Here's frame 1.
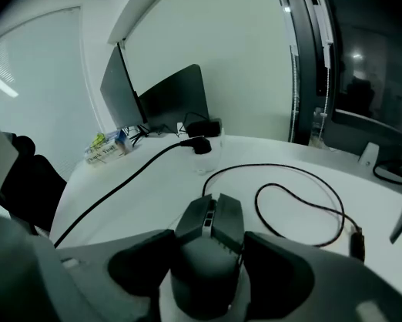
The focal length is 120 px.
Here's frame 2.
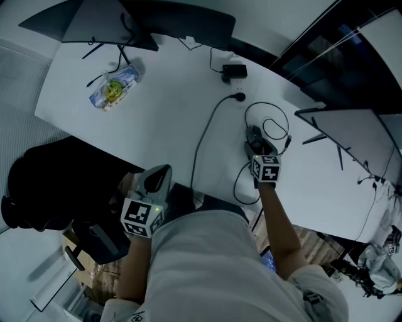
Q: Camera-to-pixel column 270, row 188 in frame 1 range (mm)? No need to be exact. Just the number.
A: 154
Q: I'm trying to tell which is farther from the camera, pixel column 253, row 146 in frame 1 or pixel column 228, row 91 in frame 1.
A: pixel column 228, row 91 in frame 1
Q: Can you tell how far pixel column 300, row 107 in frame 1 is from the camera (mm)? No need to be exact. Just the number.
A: 376
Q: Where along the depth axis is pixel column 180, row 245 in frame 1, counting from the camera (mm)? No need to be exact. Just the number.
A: 78
